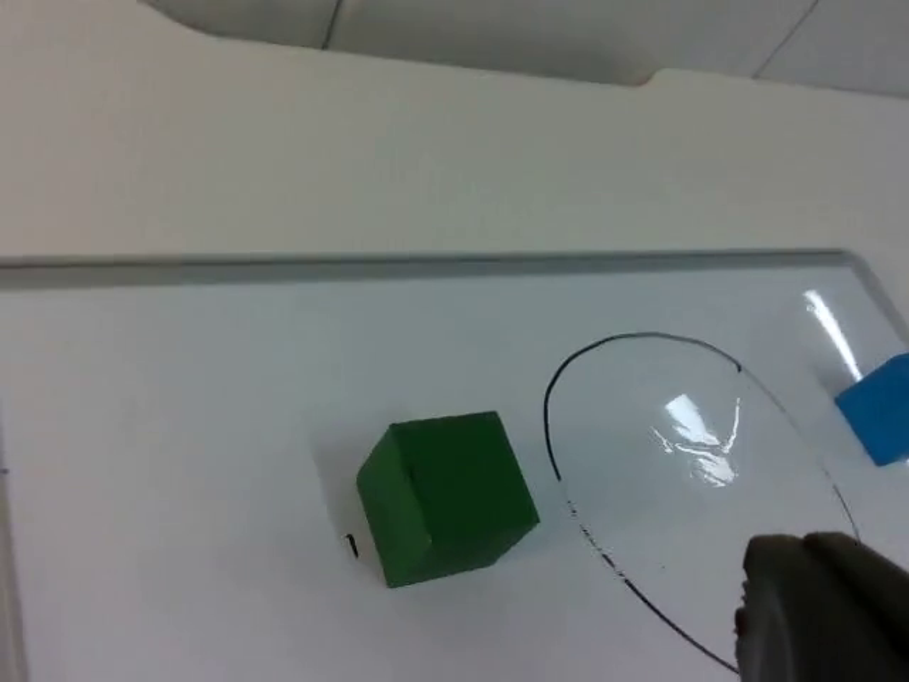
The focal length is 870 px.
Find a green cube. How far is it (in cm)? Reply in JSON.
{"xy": [448, 498], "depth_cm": 32.8}
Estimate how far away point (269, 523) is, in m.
0.350
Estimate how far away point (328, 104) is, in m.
0.523
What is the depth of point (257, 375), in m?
0.388
